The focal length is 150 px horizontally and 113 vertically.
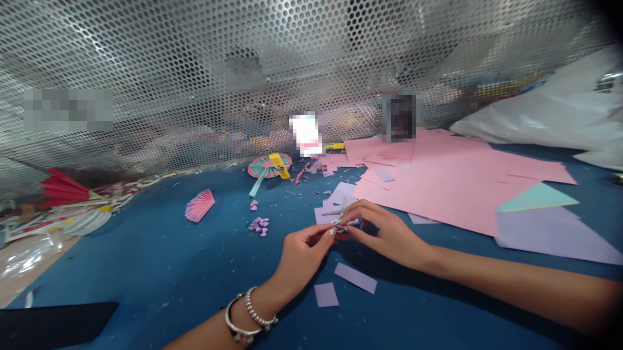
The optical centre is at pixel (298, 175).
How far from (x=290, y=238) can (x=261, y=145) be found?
0.407m

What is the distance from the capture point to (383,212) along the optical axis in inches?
8.26

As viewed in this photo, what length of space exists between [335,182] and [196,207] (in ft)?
1.177

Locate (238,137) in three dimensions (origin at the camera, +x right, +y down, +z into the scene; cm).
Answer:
(-18.7, -15.5, 47.2)

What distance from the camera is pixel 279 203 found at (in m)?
0.352

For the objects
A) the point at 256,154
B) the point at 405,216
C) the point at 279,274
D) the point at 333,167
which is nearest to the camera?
the point at 279,274

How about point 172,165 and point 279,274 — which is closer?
point 279,274

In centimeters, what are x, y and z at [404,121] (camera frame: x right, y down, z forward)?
(29.1, -19.4, 41.9)

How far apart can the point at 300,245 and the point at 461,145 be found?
1.651 ft

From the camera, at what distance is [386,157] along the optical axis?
398 millimetres

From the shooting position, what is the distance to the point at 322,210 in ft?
1.029

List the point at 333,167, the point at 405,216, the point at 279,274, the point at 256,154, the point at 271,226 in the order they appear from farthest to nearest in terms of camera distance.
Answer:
1. the point at 256,154
2. the point at 333,167
3. the point at 271,226
4. the point at 405,216
5. the point at 279,274

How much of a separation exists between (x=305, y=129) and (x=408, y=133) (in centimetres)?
28.4

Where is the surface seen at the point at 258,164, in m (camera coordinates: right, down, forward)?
(-0.127, -0.044, 0.489)

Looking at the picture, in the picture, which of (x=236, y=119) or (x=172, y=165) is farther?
(x=172, y=165)

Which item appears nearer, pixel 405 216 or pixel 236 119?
pixel 405 216

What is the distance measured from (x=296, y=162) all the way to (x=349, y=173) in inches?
6.68

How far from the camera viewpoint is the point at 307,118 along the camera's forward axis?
45.5cm

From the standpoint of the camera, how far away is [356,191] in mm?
334

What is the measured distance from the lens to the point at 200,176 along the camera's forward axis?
528 millimetres

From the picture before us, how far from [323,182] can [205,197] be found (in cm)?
32.0

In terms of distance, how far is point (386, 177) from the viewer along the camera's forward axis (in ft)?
1.132

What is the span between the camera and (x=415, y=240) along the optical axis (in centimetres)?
18.8
